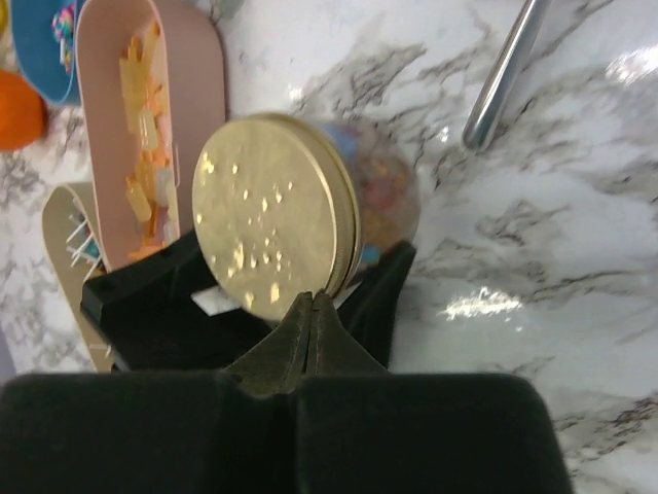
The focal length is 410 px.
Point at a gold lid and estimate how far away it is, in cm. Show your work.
Position in the image: (278, 225)
Endpoints: (233, 120), (309, 290)
Span in pixels = √((309 − 233)² + (290 − 120)²) = 186 px
Real span ≈ 7.0 cm
Depth = focal length × real span ÷ span in pixels = 410 × 7.0 ÷ 186 = 15.4 cm
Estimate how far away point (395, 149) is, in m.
0.19
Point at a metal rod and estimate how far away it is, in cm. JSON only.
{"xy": [489, 105], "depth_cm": 14.6}
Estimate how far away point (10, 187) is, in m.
0.51
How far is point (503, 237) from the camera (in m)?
0.17
